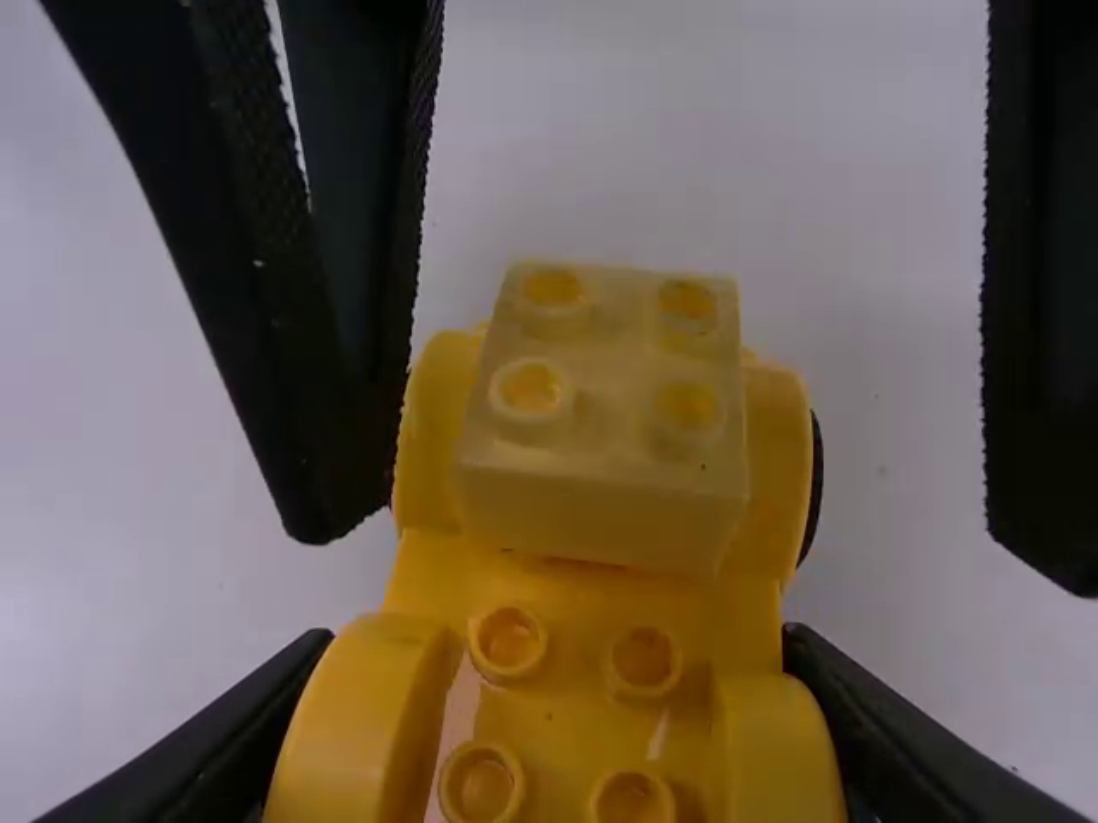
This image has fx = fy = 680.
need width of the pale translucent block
I'd put it at 3.2 cm.
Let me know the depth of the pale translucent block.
Around 7.8 cm.
